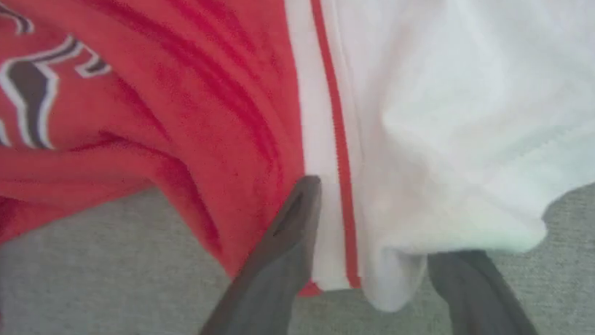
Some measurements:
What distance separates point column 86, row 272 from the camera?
0.135 m

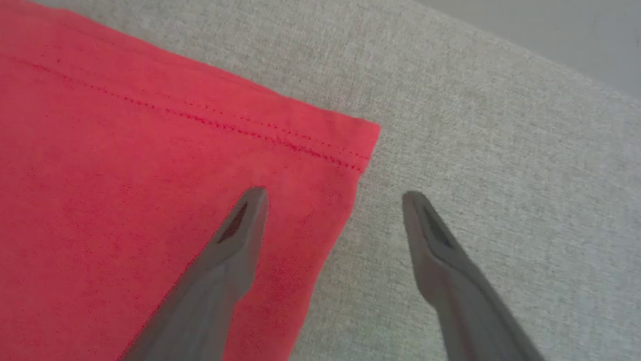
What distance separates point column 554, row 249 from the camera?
0.150 m

